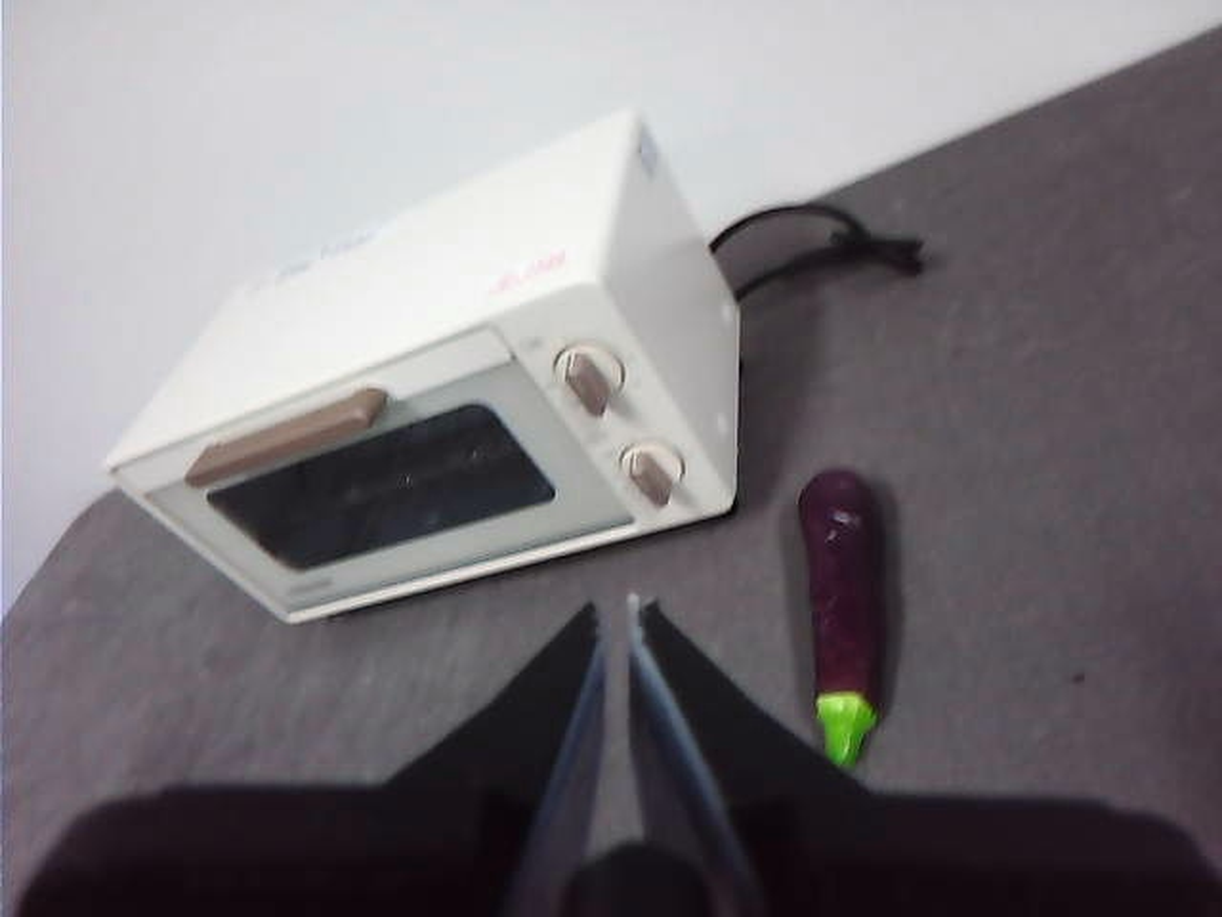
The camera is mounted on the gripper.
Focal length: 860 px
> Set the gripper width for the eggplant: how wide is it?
Roughly 3.4 centimeters.
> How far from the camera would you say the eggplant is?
Maybe 45.7 centimeters.
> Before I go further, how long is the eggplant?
Looks like 15.0 centimeters.
